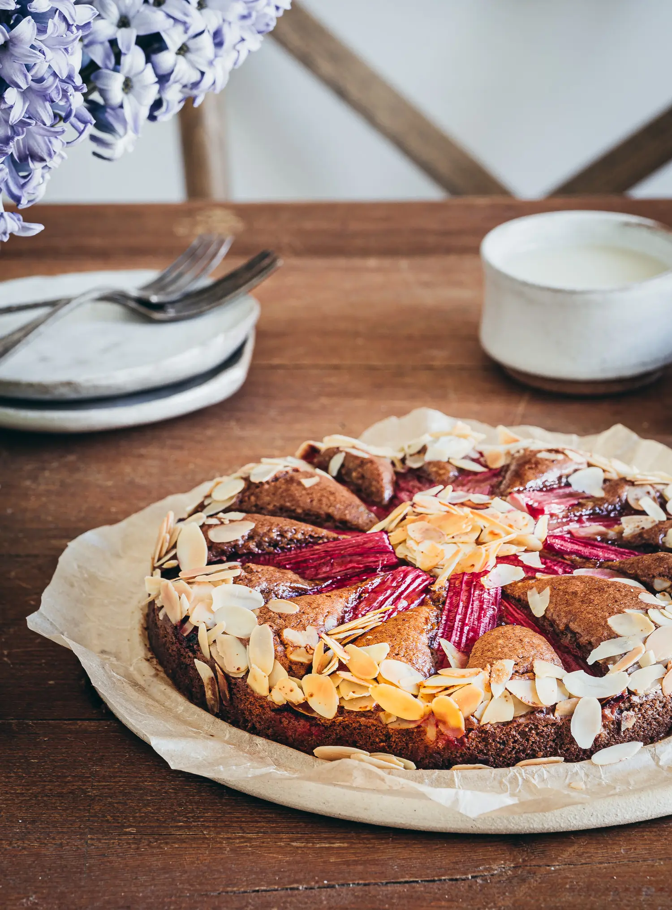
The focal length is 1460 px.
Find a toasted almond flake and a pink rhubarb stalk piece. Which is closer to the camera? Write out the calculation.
Toasted almond flake: at (595, 684), depth ≈ 55.2 cm
Pink rhubarb stalk piece: at (334, 558), depth ≈ 62.2 cm
Comparison: 55.2 < 62.2
Closer: toasted almond flake
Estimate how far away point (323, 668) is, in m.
0.56
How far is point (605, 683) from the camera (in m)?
0.55
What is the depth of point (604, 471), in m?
0.67
